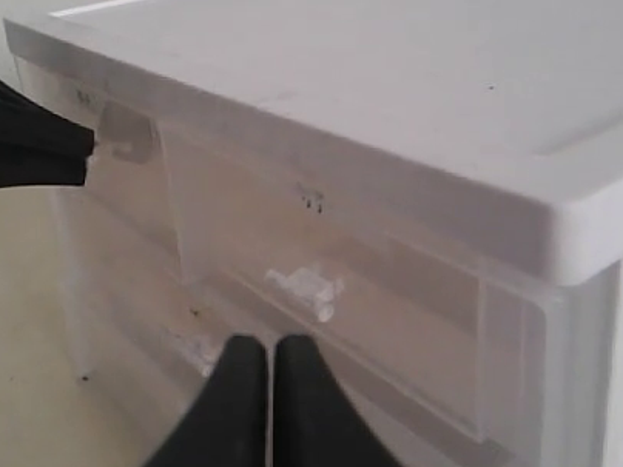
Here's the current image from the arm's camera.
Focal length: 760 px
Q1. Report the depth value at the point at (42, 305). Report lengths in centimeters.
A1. 56.8 cm

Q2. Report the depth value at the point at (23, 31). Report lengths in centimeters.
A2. 33.4 cm

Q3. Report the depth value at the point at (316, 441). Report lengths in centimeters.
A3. 8.6 cm

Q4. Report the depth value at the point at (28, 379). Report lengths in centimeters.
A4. 48.5 cm

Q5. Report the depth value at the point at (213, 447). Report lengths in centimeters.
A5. 8.4 cm

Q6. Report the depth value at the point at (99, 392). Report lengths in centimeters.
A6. 46.5 cm

